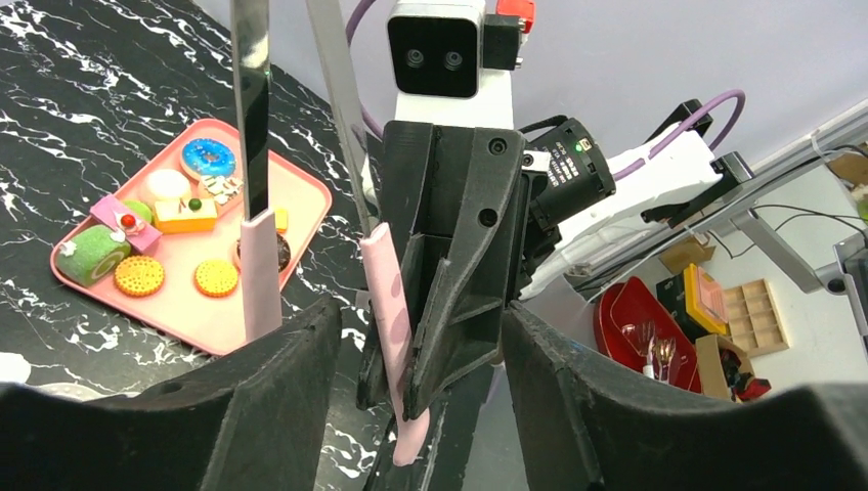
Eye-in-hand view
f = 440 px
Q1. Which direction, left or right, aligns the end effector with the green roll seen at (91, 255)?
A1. left

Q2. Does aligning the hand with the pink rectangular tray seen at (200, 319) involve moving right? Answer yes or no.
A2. no

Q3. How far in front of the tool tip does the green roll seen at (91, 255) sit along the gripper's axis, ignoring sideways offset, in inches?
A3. 7.5 in

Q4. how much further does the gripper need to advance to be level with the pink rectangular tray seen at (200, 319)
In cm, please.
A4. 17.7 cm

